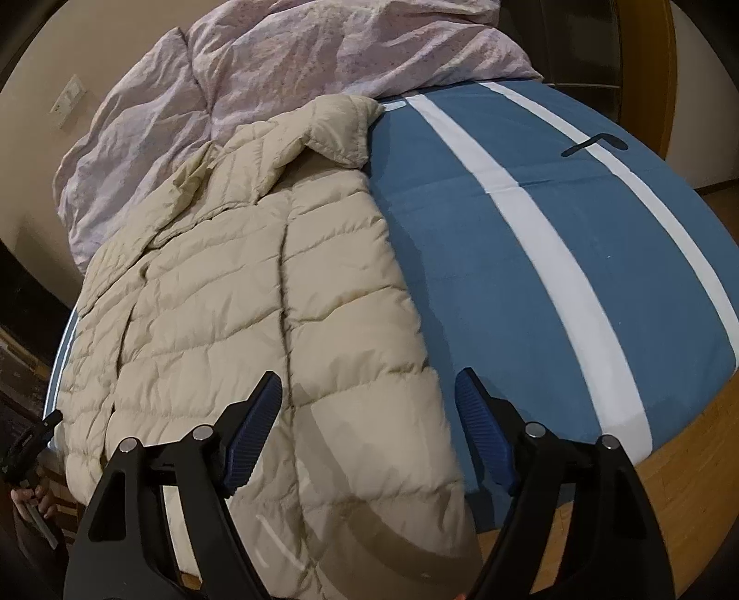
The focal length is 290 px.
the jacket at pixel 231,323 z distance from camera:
0.165 m.
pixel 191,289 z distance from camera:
0.194 m.
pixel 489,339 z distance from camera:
0.132 m.
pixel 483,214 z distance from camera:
0.177 m.
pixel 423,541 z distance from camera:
0.070 m.
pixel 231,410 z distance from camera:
0.084 m.
